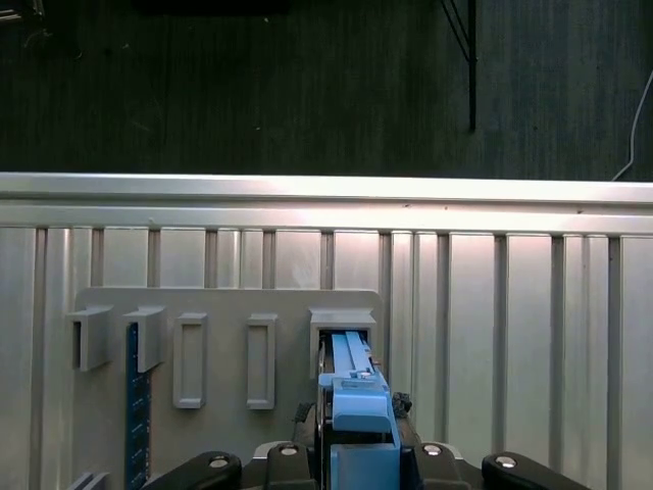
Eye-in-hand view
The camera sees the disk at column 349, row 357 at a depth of 18.9 centimetres.
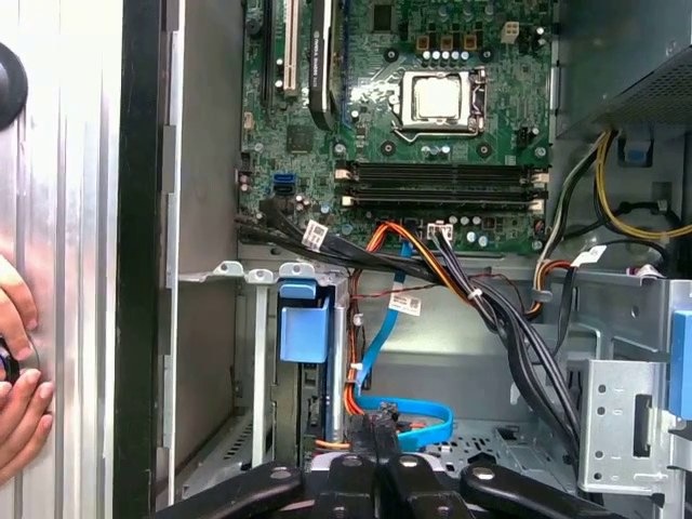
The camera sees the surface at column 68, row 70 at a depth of 38.0 centimetres.
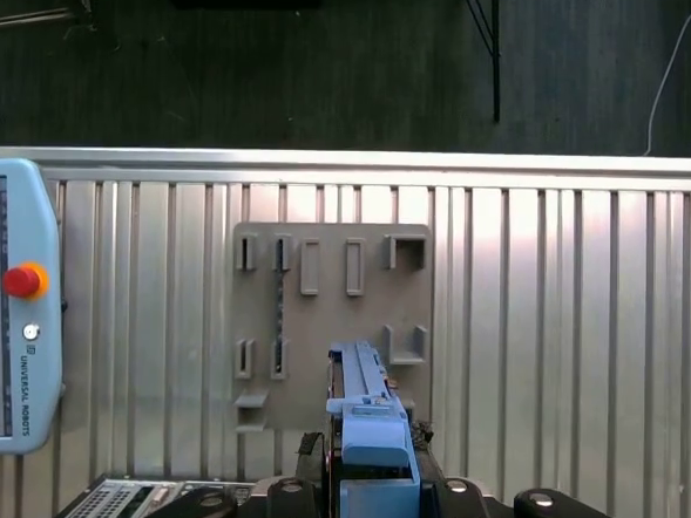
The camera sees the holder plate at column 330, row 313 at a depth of 48.4 centimetres.
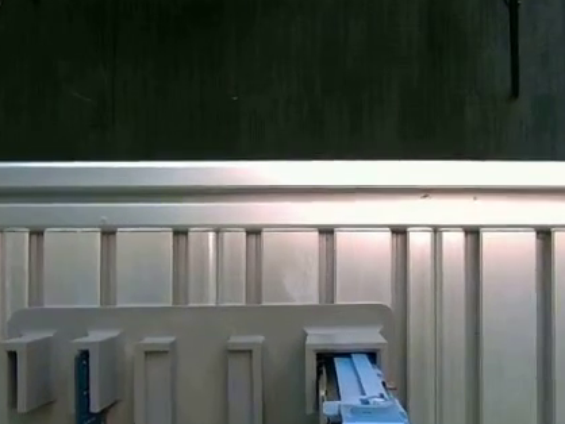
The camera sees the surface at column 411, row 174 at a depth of 29.0 centimetres.
